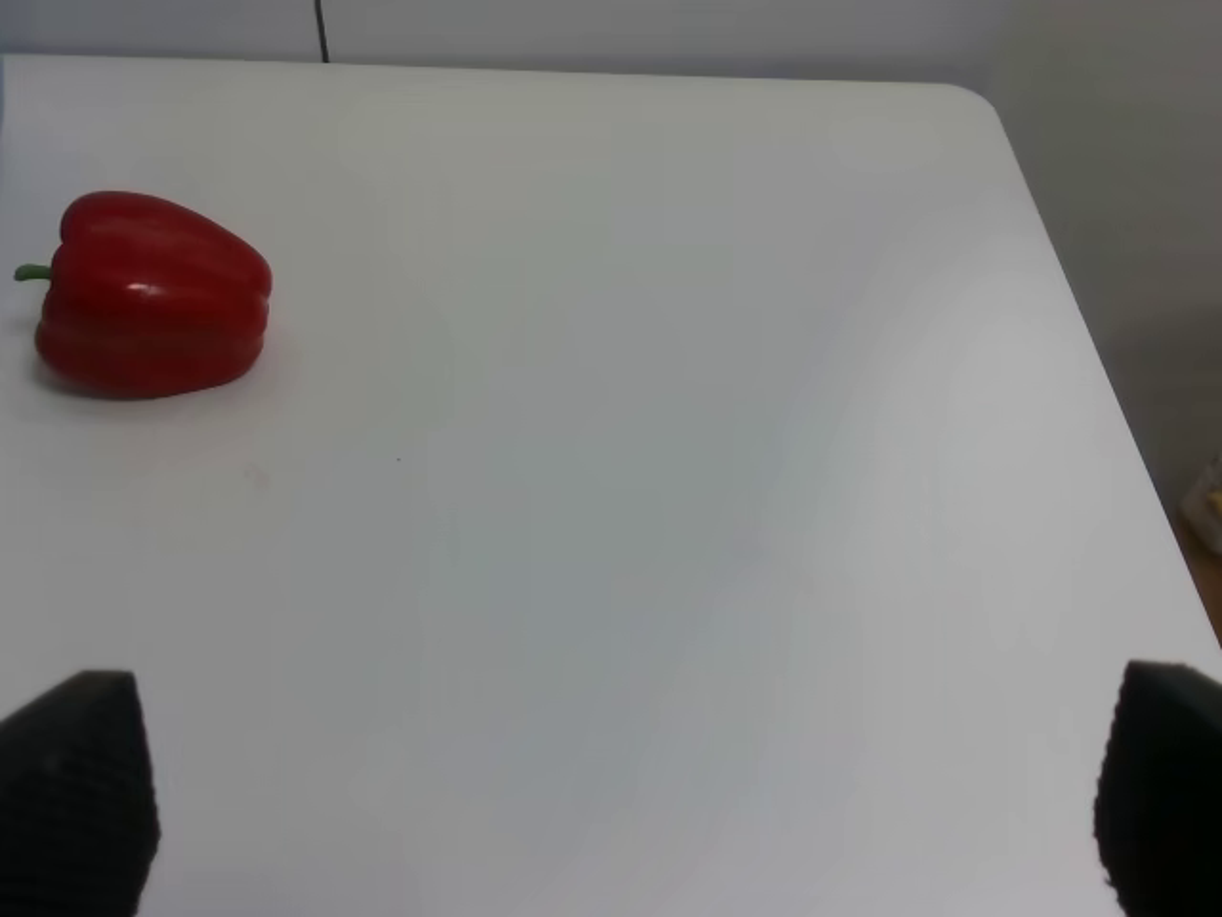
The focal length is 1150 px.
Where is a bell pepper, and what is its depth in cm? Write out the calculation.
Pixel: (155, 295)
Edges: (123, 397), (159, 198)
Size in pixels = sqrt((159 - 123)^2 + (397 - 198)^2) = 202 px
Real size: about 8.3 cm
Distance = focal length * real size / size in pixels = 1150 * 8.3 / 202 = 47.3 cm
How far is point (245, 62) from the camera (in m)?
0.67
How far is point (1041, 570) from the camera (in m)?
0.47
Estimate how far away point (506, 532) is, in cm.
46.5
